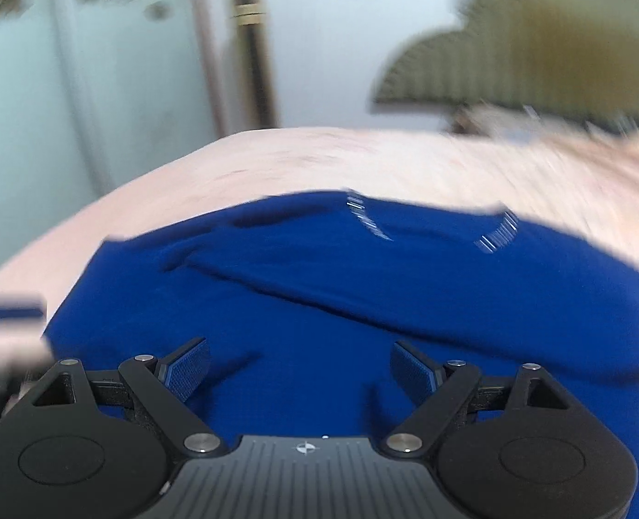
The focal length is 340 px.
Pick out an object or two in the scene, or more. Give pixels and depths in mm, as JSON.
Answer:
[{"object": "sheet", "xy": [355, 161], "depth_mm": 534}, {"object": "shirt", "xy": [355, 295], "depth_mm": 241}, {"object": "dark wooden post", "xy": [253, 55], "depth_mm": 1134}]

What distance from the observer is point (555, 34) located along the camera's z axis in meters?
0.95

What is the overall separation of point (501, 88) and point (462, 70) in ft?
0.61

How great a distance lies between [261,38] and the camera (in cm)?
110.9

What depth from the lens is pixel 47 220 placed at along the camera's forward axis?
0.74 meters

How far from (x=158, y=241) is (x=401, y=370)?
0.28 m

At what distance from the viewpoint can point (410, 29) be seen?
116.7cm

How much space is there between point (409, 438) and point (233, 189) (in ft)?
1.49

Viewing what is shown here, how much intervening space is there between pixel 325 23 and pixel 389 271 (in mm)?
1409

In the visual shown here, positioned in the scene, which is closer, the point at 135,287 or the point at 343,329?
the point at 343,329

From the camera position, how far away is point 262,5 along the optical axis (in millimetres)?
1058

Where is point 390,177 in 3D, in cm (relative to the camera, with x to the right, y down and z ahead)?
(9.9, -11.3, 46.0)

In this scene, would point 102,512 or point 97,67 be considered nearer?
point 102,512

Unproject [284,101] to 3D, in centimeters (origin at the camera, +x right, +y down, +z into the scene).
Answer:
(-15.7, -72.7, 146.2)

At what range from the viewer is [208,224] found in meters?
0.34

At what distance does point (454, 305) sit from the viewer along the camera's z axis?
22.3 cm

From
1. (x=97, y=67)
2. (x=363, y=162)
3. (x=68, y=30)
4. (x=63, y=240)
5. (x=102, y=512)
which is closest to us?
(x=102, y=512)

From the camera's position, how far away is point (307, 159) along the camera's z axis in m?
0.56
